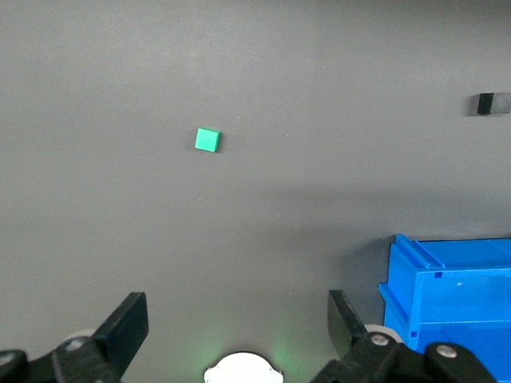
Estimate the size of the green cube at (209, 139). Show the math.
Actual size ≈ 4.1 cm
Edge pixels: (196, 137), (218, 141)
Apparent size = √((218 − 196)² + (141 − 137)²) = 22 px
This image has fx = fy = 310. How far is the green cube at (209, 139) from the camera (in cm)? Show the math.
Distance from the camera = focal length × actual size / apparent size = 310 × 4.1 / 22 = 57.8 cm
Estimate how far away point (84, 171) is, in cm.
60.5
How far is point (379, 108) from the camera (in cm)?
56.6
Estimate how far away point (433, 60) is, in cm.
54.1
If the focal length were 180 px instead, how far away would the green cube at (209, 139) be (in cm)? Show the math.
Distance from the camera = focal length × actual size / apparent size = 180 × 4.1 / 22 = 33.5 cm
